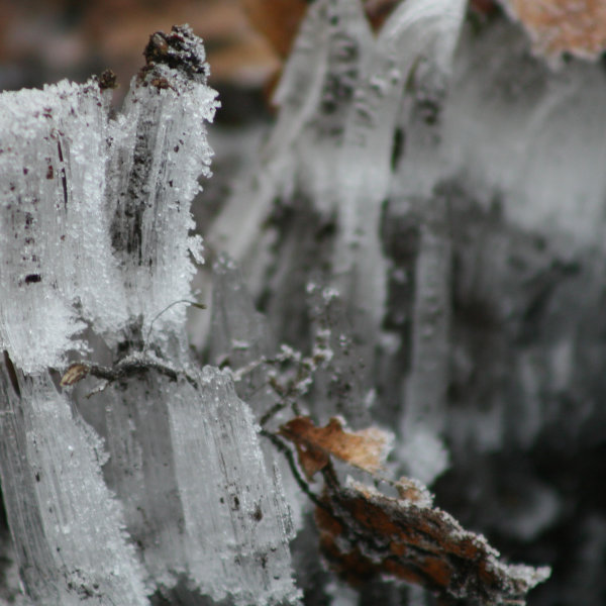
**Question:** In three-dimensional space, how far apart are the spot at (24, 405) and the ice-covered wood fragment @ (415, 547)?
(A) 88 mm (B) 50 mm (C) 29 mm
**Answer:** B

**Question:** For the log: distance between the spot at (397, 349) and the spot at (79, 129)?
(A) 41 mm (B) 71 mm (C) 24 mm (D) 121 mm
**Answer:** B

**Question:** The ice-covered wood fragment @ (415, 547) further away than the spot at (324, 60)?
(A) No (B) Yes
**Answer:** A

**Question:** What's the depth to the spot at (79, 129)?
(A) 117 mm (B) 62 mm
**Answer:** A

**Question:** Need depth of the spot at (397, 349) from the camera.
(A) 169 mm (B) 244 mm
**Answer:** A

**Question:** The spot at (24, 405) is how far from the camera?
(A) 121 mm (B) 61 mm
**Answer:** A

